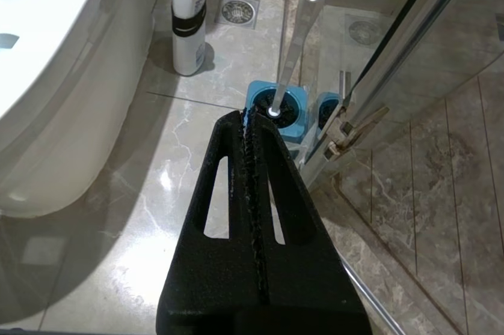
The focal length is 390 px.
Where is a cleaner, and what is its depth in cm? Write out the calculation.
Pixel: (188, 17)
Endpoints: (171, 17), (205, 17)
Size in pixels = 205 - 171 = 34 px
Actual size ≈ 6.2 cm
Depth = focal length × actual size / size in pixels = 390 × 6.2 / 34 = 71.1 cm
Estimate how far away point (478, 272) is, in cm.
65.7
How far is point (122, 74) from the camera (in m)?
0.760
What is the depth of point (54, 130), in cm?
51.4
